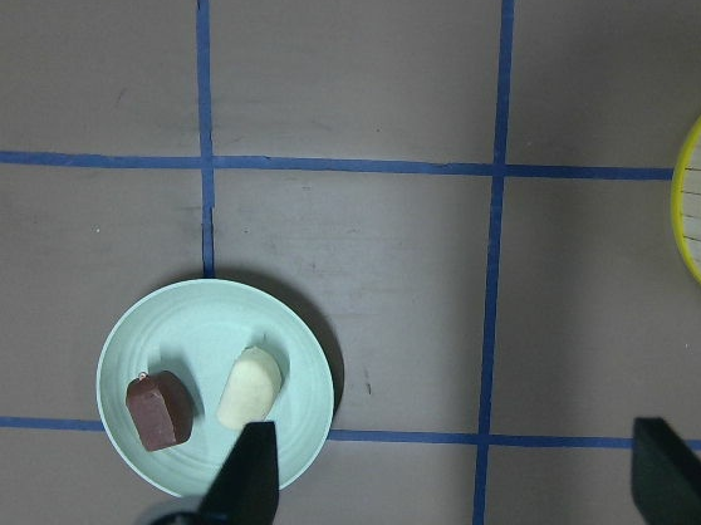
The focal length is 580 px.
(1) How far is the white bun near (x=249, y=386) laterally from where the fingertips are?
Solution: 13.8 cm to the left
(2) For this image, determine the depth of the white bun near (x=249, y=386).
Solution: 46.5 cm
(3) how far is the brown bun near (x=158, y=410) off the gripper centerline, left or right?
Solution: 21.0 cm to the left
(4) If the end effector travels 60 cm straight along where it's pointed, does it stop short of the brown bun near (x=158, y=410)? Return a boolean.
Solution: false
